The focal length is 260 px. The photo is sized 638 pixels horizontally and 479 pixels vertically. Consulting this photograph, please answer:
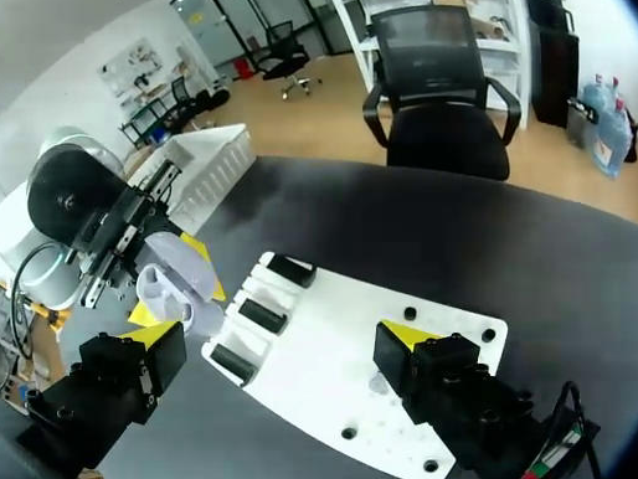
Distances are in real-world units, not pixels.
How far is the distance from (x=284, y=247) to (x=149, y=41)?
4.524m

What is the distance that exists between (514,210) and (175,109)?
3.594m

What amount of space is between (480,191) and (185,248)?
1.072 feet

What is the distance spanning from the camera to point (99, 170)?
0.443ft

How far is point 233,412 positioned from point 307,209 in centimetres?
28.1

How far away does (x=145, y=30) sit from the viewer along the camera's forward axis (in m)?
2.392

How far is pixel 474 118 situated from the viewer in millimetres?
862

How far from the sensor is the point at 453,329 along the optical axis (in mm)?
207

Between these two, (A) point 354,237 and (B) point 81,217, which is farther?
(A) point 354,237

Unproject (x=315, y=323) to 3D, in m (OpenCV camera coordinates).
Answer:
(-0.002, 0.085, 0.259)

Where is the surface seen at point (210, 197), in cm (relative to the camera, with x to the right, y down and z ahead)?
(-19.4, -7.5, 44.1)

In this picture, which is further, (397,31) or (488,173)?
(397,31)

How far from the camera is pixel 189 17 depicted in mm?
2751

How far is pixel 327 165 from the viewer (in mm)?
417

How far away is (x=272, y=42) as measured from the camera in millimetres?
2313

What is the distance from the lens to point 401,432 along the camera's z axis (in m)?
0.169

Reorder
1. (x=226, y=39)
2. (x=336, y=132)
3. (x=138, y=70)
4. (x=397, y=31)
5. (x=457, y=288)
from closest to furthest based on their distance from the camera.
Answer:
(x=457, y=288) < (x=397, y=31) < (x=336, y=132) < (x=138, y=70) < (x=226, y=39)

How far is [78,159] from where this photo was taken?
0.115 meters

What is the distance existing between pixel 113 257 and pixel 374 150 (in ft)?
5.410

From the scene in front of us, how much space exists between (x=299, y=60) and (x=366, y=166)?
8.532ft

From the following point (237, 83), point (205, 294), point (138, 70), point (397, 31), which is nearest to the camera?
point (205, 294)

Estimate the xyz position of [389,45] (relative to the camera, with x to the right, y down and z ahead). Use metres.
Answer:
(0.318, -0.794, 0.843)
